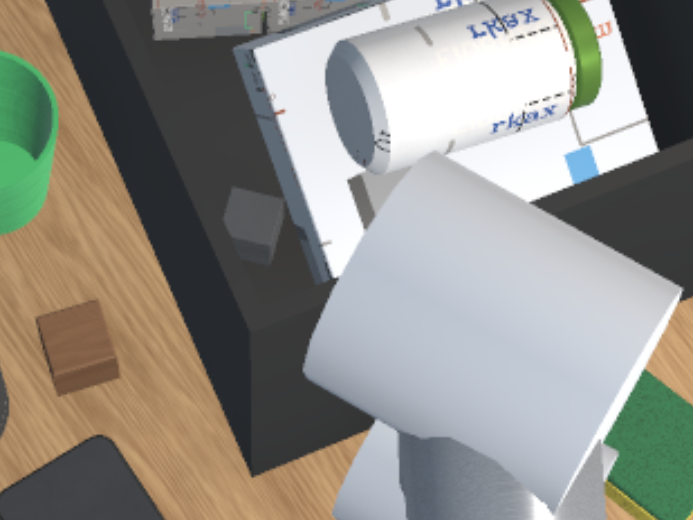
How far off is the block at pixel 77,348 from the spot at pixel 283,70?
18.5 centimetres
Is it the spot at pixel 283,70 or the spot at pixel 449,458 that's farther from the camera?
the spot at pixel 283,70
Where along the depth axis is the block at pixel 77,348, counting from the camera?
125.1 centimetres
Could you tell me how far apart the spot at pixel 77,348 and the spot at pixel 57,319 really are?
2.0 centimetres
